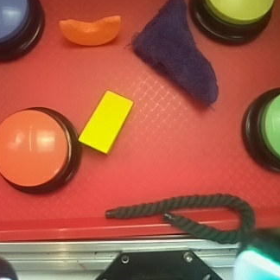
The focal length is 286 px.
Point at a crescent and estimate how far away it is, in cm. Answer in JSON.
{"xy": [91, 29], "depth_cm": 27.9}
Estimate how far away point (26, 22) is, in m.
0.27
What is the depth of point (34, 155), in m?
0.26
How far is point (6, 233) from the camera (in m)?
0.27
